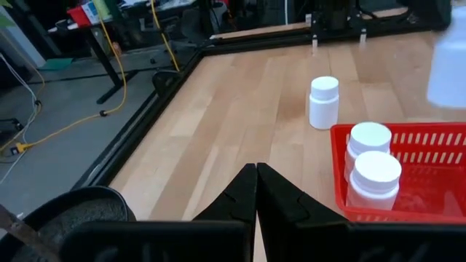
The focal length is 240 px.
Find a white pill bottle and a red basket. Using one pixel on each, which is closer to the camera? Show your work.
White pill bottle: at (324, 97), depth ≈ 31.2 cm
Red basket: at (427, 146), depth ≈ 25.2 cm
Comparison: 25.2 < 31.2
Closer: red basket
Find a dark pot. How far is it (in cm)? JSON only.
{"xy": [83, 195], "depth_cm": 22.0}
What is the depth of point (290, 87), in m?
0.446
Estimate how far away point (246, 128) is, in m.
0.384
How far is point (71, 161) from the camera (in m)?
1.725
